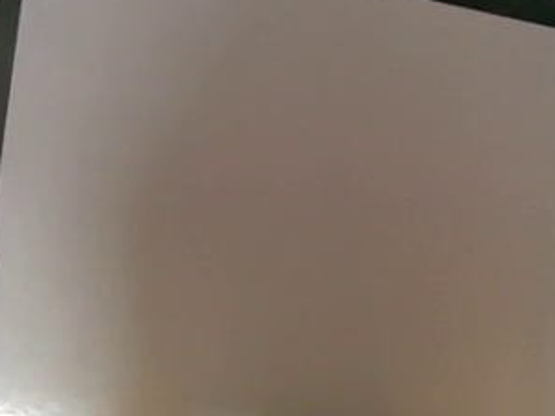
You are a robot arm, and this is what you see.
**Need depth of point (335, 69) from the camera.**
~0.087 meters

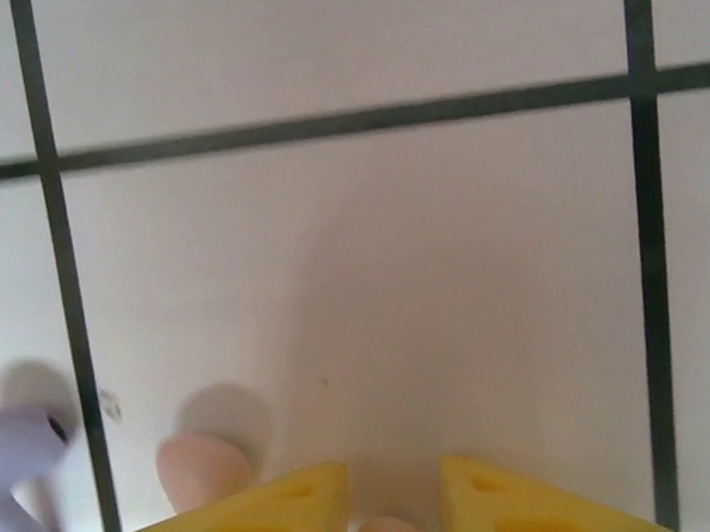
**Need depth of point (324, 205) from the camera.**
~0.092 meters

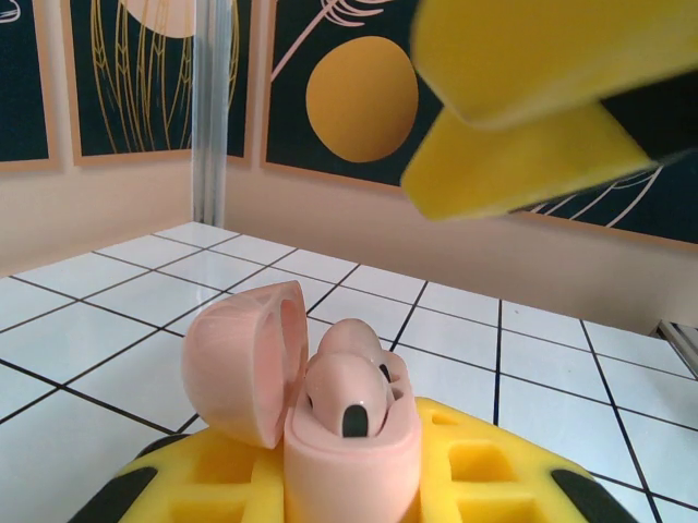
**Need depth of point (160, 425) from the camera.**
~0.286 meters

